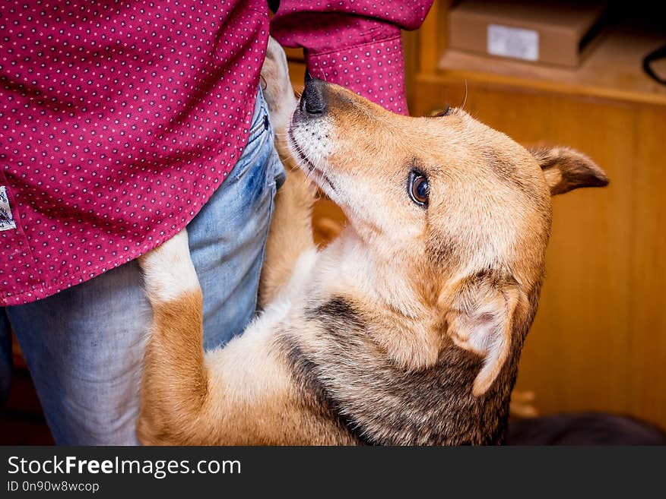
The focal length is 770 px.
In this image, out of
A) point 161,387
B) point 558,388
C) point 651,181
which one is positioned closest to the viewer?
point 161,387

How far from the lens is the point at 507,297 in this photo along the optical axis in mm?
1641

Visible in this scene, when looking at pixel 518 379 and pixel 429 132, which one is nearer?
pixel 429 132

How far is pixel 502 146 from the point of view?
5.76 ft

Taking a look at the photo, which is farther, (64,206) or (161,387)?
(161,387)

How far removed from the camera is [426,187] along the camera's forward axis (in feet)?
5.60

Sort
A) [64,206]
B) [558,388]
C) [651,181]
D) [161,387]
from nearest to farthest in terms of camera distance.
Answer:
[64,206] < [161,387] < [651,181] < [558,388]

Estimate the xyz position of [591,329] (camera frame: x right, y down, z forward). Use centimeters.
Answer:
(104, 32, 309)

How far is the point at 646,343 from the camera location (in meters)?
3.03

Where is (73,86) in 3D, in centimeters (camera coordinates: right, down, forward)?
(-42, -26, 124)

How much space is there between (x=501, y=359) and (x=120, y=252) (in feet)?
2.47

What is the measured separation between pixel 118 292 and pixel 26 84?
46cm

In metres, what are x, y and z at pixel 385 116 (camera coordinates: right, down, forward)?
(0.12, -0.30, 1.72)

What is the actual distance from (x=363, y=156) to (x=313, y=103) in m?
0.16

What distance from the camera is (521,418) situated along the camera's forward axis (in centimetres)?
321

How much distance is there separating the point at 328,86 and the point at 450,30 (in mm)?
1417

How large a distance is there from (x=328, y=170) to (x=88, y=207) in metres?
0.58

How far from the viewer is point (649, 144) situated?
2.72m

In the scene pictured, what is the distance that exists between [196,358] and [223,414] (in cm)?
16

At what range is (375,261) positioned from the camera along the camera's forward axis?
1802 millimetres

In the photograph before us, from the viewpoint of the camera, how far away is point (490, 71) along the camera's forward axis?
2.84m

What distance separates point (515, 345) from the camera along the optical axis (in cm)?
176

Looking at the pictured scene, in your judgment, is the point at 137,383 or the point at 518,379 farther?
the point at 518,379
